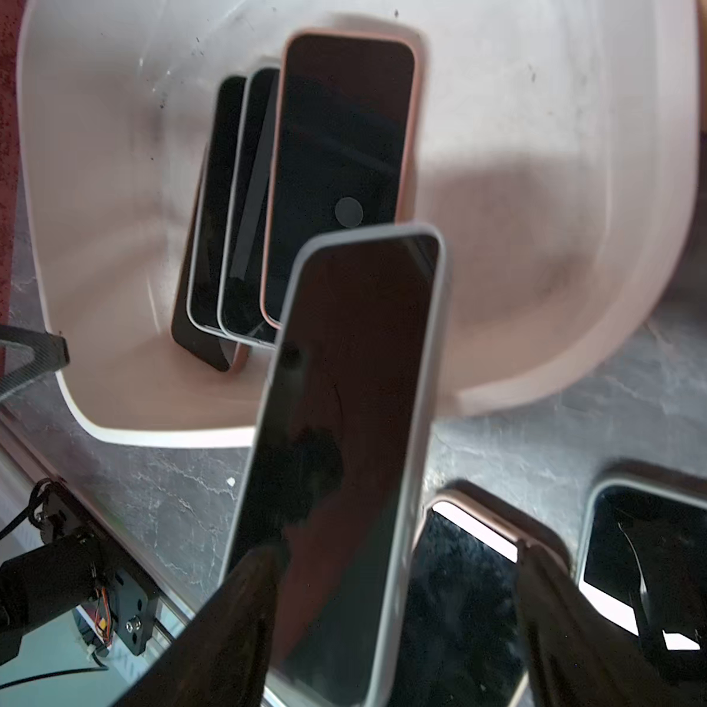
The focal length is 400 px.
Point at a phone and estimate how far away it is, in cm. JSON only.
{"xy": [348, 77], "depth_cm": 22.3}
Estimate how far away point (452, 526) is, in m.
0.214
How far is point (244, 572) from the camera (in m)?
0.083
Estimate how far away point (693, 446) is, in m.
0.167
